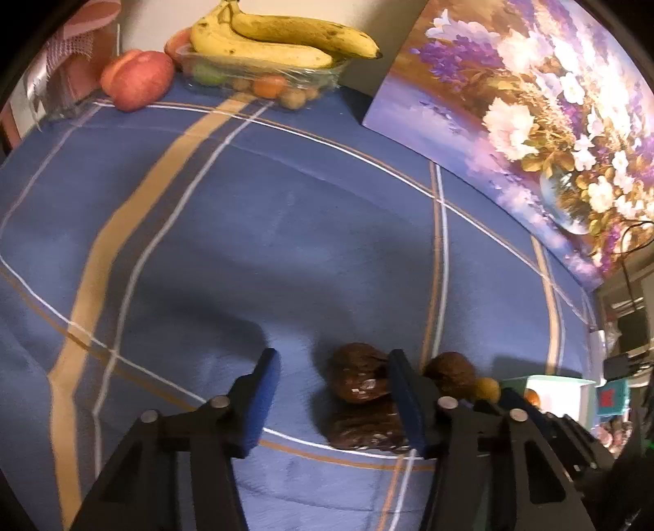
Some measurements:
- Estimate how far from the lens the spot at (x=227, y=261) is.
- Around 14.0 cm.
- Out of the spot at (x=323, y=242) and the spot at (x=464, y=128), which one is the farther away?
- The spot at (x=464, y=128) is the more distant one.
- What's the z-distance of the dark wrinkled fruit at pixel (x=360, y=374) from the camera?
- Somewhere near 11.8 cm.
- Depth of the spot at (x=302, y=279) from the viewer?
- Roughly 15.1 cm from the viewpoint.
